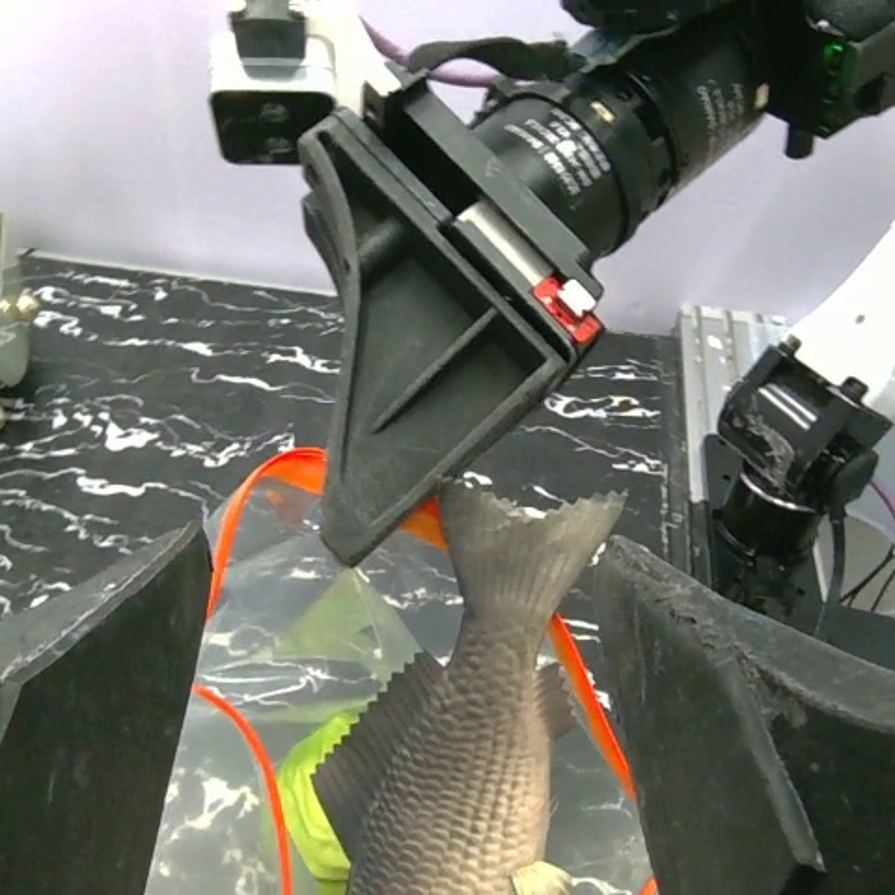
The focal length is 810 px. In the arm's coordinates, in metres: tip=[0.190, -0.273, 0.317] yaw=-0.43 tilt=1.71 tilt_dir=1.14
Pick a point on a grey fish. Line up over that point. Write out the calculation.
Grey fish: pixel (431, 782)
Going straight down, the gripper lands at: (378, 844)
Offset right in the image ≈ 0.014 m
Offset up in the image ≈ 0.011 m
Image right, in the arm's axes = (cos(yaw), sin(yaw)) = (cos(-0.43), sin(-0.43)) = (0.909, -0.417)
Image up, in the arm's axes = (-sin(yaw), cos(yaw)) = (0.417, 0.909)
Move = offset right × image right + offset up × image up = 0.014 × (0.909, -0.417) + 0.011 × (0.417, 0.909) = (0.017, 0.004) m
Target = tip + move = (0.190, -0.273) + (0.017, 0.004) = (0.207, -0.269) m
Length of the move = √(0.017² + 0.004²) = 0.017 m
Lined up before the move (within 0.02 m)? 0.017 < 0.02, so yes
